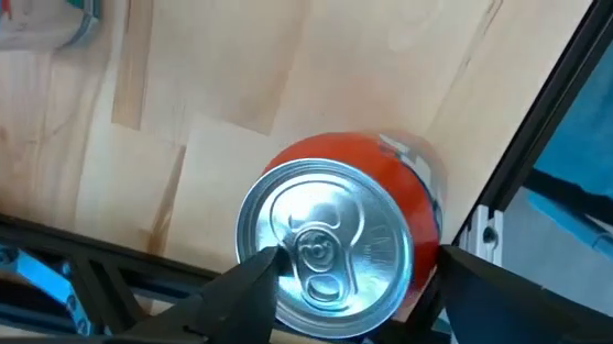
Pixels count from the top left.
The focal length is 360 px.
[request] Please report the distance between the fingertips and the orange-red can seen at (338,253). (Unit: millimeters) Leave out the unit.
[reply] 12
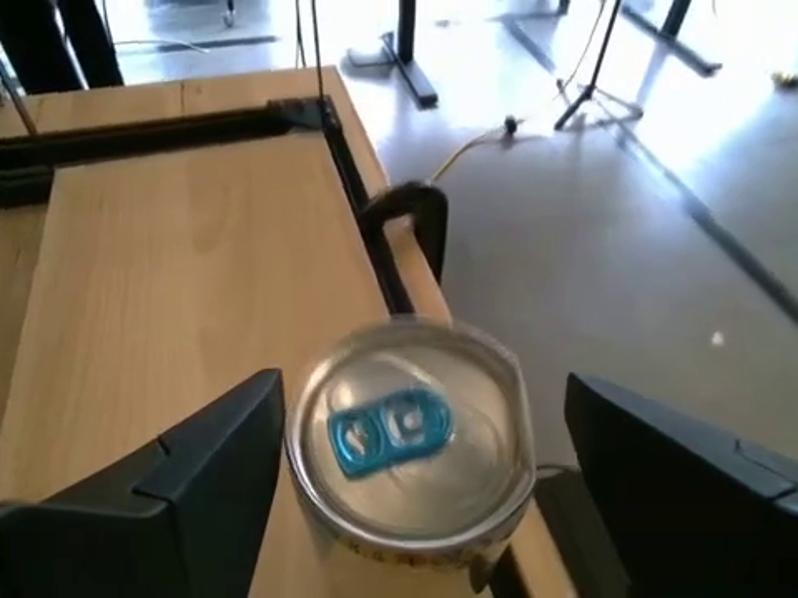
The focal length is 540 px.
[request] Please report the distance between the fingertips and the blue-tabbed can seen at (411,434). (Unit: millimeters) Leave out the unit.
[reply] 13
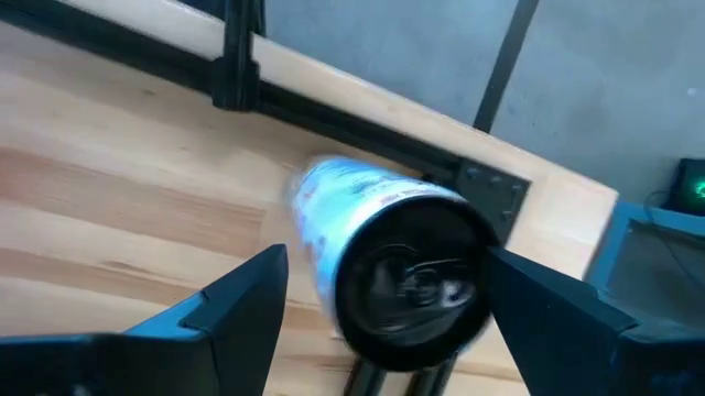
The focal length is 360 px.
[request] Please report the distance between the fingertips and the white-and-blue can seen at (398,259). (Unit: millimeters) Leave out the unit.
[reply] 3
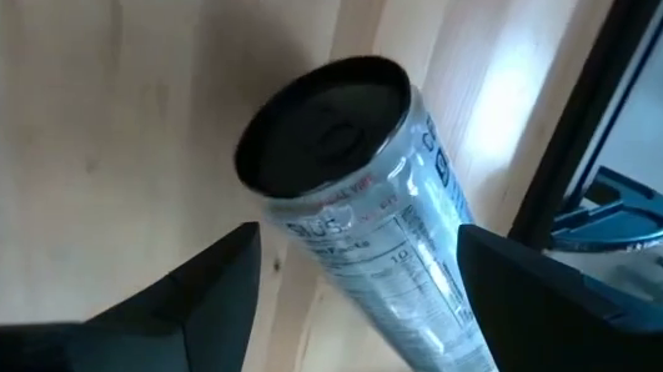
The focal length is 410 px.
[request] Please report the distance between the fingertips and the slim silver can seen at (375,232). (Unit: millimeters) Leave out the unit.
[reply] 10
